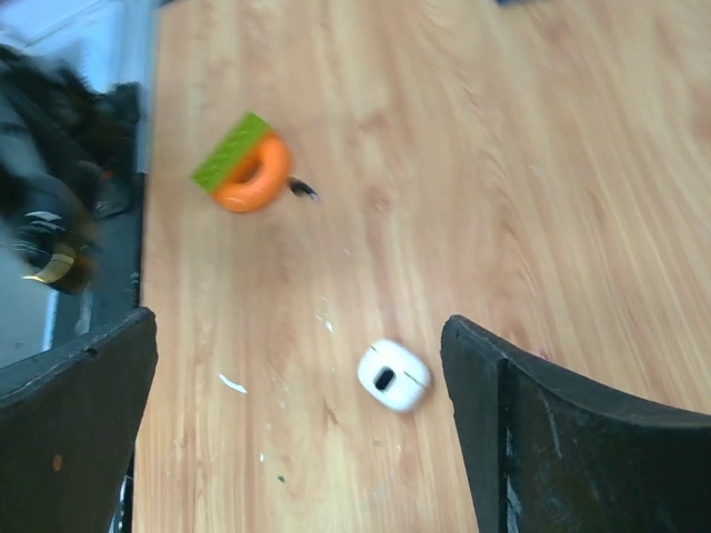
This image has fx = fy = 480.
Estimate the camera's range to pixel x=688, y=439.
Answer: 2.0 inches.
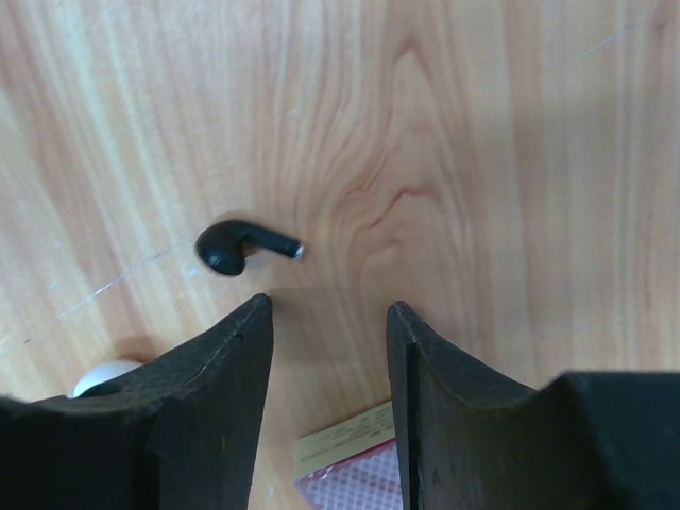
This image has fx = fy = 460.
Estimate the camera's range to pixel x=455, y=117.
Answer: 5.1 inches.
